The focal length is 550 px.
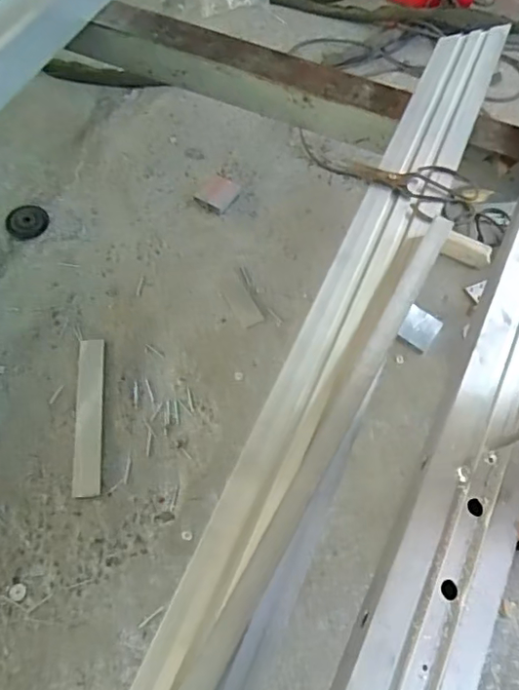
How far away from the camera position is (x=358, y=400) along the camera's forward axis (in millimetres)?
567

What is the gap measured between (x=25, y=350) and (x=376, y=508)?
0.793 meters

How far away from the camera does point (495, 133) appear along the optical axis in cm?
90.1

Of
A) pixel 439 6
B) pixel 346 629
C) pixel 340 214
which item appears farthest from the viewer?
pixel 439 6

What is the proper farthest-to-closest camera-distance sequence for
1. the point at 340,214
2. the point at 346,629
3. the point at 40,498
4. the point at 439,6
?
the point at 439,6 → the point at 340,214 → the point at 40,498 → the point at 346,629

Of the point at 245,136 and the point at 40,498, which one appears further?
the point at 245,136

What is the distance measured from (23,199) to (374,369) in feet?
3.859

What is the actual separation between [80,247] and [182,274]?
0.855 ft

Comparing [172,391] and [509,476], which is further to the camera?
[172,391]

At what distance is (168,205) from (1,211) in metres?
0.433

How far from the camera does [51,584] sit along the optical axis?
960 mm

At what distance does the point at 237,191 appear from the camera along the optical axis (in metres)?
1.388

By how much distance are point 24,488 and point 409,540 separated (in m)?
0.786

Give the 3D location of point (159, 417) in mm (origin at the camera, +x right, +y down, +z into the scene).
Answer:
(-204, 148, 1111)

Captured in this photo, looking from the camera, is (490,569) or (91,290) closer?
(490,569)

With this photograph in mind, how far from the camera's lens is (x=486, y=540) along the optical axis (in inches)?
20.95

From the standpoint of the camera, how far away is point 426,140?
78.0 centimetres

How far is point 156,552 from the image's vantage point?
98.4 cm

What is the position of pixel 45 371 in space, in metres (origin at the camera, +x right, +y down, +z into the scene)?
(-0.450, 0.056, 1.146)

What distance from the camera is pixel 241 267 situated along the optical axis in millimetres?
1265

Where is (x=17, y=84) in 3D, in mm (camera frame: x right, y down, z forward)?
(-474, -510, 1067)

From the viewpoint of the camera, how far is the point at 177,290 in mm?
1236

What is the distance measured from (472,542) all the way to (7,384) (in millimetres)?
960
